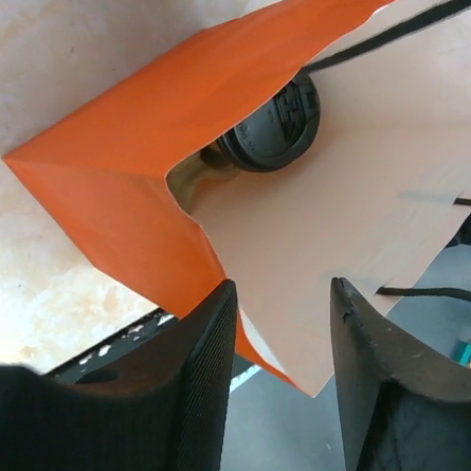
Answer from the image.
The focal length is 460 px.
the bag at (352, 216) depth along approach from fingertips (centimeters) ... 11.8
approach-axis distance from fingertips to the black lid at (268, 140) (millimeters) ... 189
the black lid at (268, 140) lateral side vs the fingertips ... left
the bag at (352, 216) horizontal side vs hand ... right
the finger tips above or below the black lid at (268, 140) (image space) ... below
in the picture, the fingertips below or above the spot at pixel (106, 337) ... above
